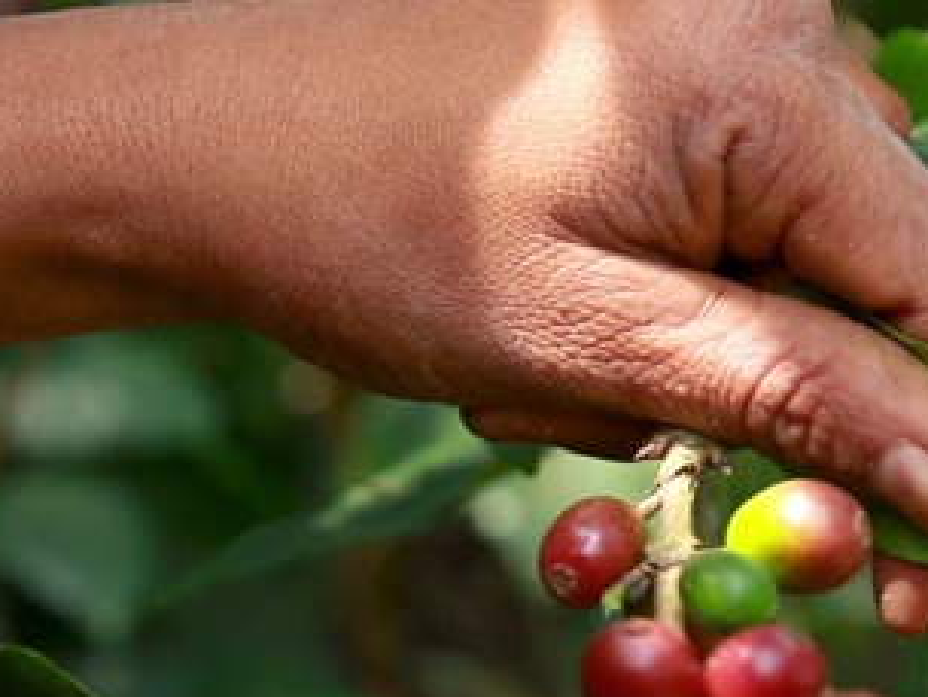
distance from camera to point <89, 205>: 0.415 m
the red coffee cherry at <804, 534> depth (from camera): 0.380 m
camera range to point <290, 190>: 0.406 m
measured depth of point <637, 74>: 0.396 m
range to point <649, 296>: 0.403 m
